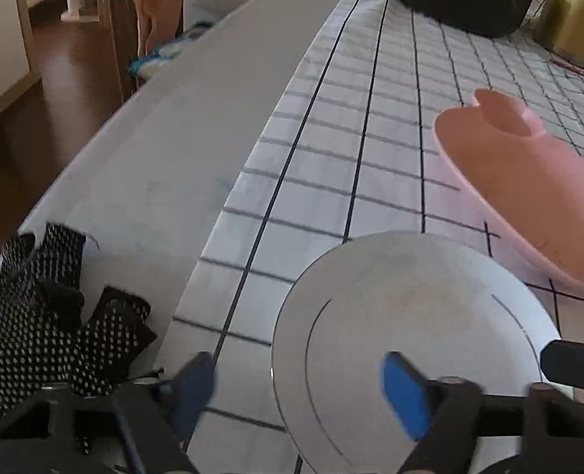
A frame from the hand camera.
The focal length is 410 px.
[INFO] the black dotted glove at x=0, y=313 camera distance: 5.8 inches
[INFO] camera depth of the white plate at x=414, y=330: 7.9 inches
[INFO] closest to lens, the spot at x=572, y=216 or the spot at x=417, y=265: The spot at x=417, y=265
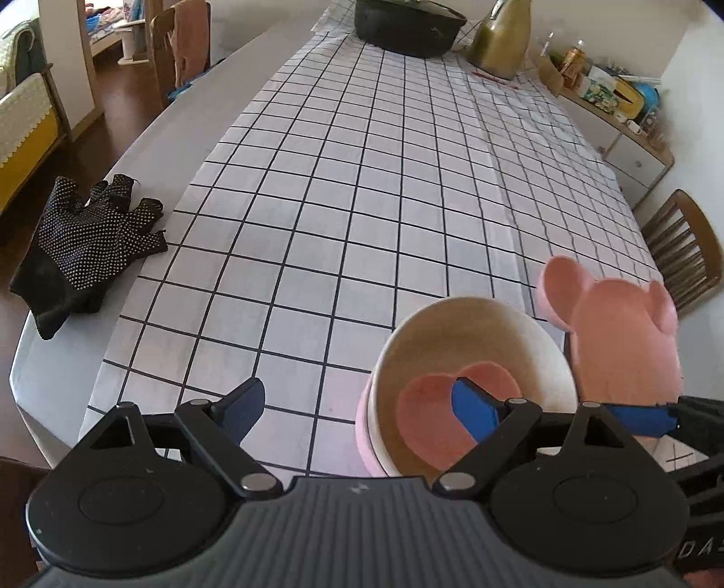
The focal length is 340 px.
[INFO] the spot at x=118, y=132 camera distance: 55.5 inches
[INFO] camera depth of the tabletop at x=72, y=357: 7.6 inches
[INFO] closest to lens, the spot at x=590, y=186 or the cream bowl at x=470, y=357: The cream bowl at x=470, y=357
